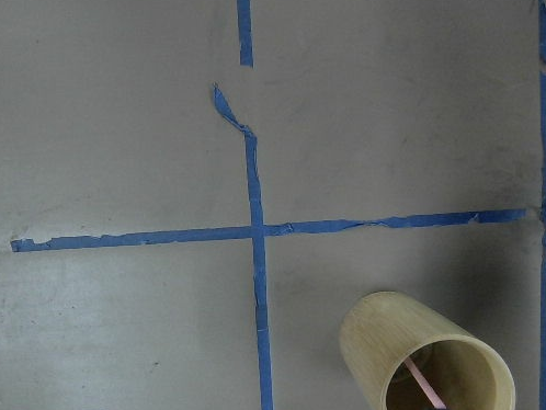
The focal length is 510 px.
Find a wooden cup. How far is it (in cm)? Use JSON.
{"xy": [389, 328], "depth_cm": 34.2}
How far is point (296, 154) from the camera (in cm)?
41.4
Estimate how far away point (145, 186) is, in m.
0.420
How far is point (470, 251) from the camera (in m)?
0.418
